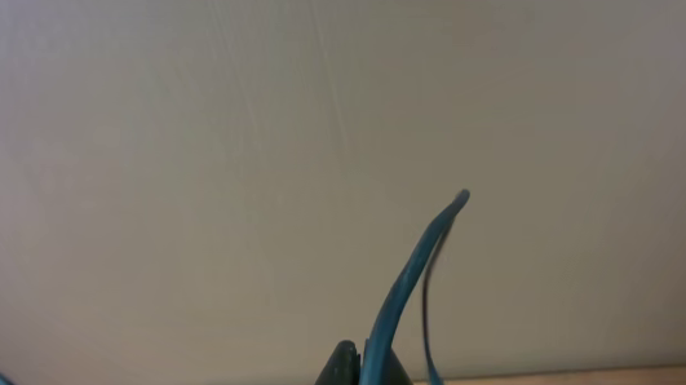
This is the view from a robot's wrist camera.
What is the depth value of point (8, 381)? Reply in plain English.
In this image, the depth of point (8, 381) is roughly 76.5 cm.

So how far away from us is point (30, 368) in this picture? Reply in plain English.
Looking through the camera, point (30, 368) is about 74.2 cm away.

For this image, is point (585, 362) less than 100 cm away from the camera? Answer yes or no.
Yes

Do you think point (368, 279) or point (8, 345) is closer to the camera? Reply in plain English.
Of point (368, 279) and point (8, 345), the shallower in depth is point (368, 279).

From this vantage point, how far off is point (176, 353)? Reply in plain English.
Seen from the camera, point (176, 353) lies at a depth of 67.5 cm.

